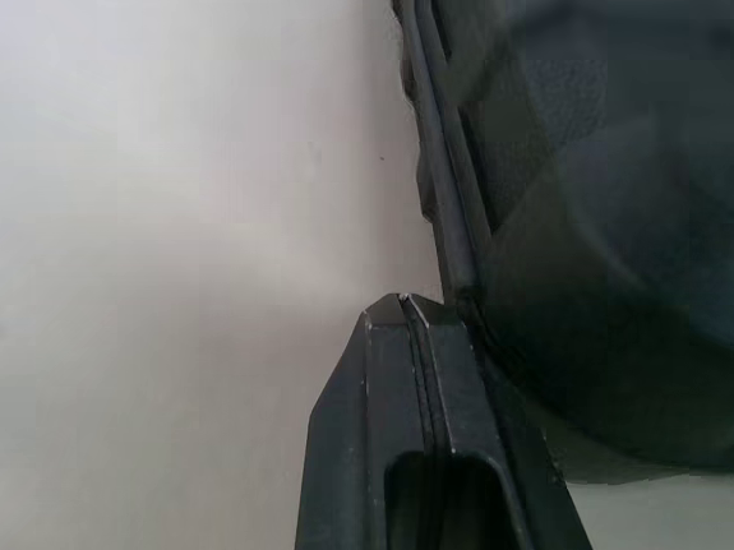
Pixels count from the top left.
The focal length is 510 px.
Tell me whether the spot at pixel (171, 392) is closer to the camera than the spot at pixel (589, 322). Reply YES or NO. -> NO.
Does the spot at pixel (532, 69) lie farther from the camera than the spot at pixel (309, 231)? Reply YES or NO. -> NO.
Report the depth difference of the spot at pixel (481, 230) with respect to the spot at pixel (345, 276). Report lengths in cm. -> Roughly -2.4 cm.
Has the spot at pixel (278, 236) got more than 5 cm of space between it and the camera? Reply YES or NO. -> YES.
